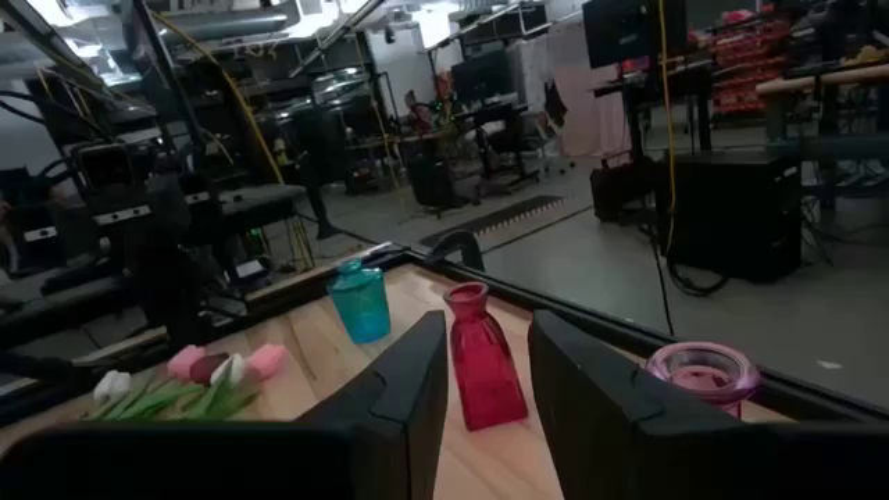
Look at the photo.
- Along the gripper's forward direction, how far do the fingertips have left to the red vase seen at (492, 397)?
- 19.7 centimetres
- Looking through the gripper camera, what's the vertical distance between the gripper's aim line and the red vase seen at (492, 397)?
- Down by 17.7 centimetres
- To grab the red vase seen at (492, 397), do I steer left or right?
- Right
- 68 centimetres forward along the gripper axis — would that still leave it short of the blue vase seen at (356, 290)?
- Nope
- So is the blue vase seen at (356, 290) left of the fingers, or right of them?
- Left
